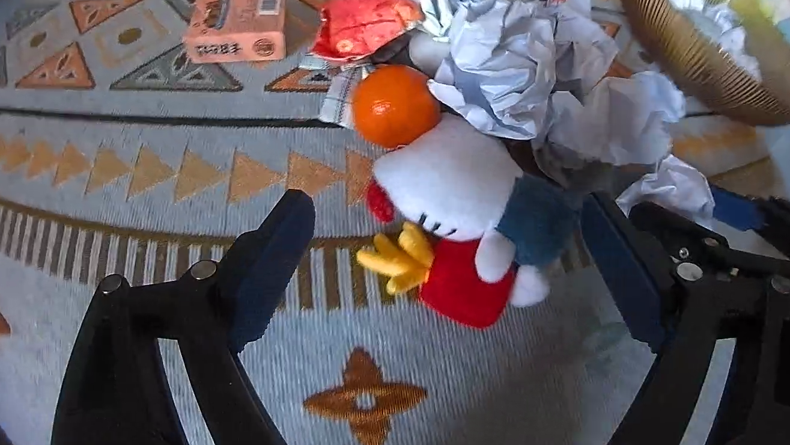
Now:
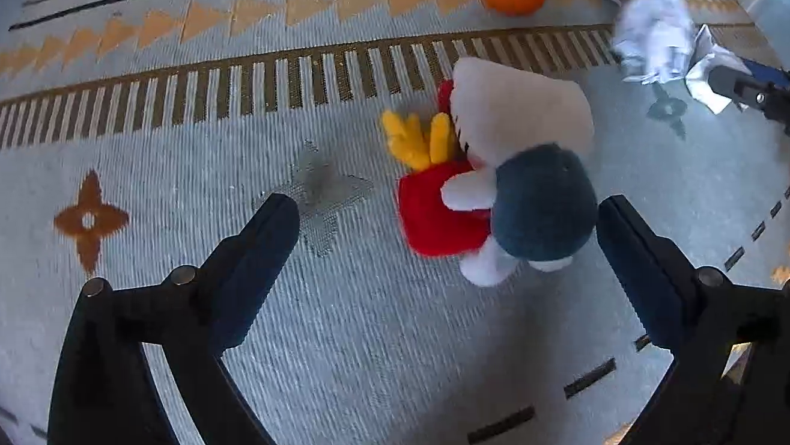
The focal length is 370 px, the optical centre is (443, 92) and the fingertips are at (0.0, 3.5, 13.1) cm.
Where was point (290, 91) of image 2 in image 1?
[116, 272]
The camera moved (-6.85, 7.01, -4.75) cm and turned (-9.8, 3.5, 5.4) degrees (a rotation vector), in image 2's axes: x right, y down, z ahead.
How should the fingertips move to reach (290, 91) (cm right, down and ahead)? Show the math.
Match in image 1: (116, 272)
Lens distortion: too large to triangulate
Depth by eye ≈ 14.2 cm
Right of the camera ≈ -6.3 cm
Down from the camera ≈ -0.1 cm
Offset = (right, down, depth) − fingertips = (-6.3, -0.1, 14.2) − (0.0, 3.5, 13.1) = (-6.3, -3.6, 1.1) cm
Between the fingers? no
